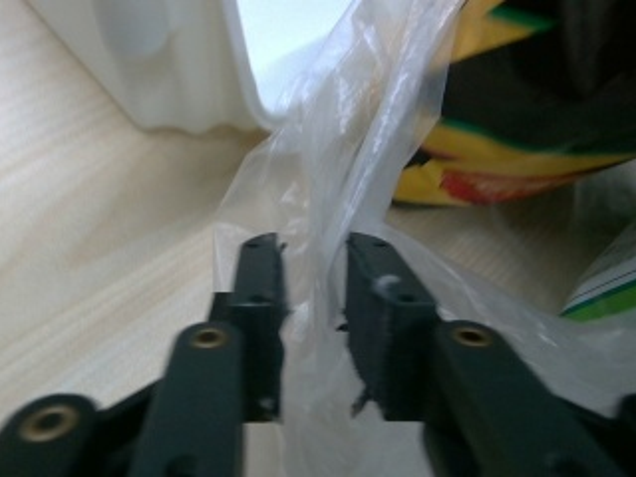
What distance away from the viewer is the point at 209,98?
0.150m

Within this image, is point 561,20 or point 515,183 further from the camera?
point 515,183

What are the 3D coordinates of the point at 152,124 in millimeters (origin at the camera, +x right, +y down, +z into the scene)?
(-66, -45, 165)

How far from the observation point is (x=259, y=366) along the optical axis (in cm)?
7.7

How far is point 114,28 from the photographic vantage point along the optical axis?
109 millimetres

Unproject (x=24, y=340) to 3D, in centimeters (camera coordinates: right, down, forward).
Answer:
(-9.2, 3.2, 12.6)

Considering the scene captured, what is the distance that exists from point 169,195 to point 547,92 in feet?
0.407

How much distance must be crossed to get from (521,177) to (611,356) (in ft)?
0.206

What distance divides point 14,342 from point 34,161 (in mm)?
72

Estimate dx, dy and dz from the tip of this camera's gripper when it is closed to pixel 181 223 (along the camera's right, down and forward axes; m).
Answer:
(-0.049, -0.013, 0.041)

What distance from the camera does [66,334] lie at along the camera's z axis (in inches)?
5.08

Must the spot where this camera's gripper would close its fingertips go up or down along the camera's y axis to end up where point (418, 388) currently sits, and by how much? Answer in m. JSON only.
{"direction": "down", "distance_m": 0.019}

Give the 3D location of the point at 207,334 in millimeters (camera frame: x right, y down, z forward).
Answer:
(-18, 16, 69)

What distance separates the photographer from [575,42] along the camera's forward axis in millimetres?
103

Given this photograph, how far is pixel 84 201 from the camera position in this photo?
153mm

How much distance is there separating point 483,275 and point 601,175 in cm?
8.0

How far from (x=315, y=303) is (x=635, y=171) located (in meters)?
0.170

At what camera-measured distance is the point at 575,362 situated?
145 mm

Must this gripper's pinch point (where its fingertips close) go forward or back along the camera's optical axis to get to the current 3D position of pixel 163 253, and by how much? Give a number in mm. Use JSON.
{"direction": "forward", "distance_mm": 34}

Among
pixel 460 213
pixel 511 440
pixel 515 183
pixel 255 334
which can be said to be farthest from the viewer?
pixel 460 213

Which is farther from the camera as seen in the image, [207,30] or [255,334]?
[207,30]

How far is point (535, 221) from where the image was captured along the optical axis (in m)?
0.180

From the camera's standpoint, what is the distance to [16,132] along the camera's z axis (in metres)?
0.163

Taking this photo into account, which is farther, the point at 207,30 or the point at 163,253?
the point at 163,253

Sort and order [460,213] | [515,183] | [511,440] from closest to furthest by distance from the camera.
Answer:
[511,440] < [515,183] < [460,213]

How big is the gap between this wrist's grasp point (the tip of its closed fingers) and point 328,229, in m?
0.011

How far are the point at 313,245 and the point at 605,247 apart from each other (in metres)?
0.129
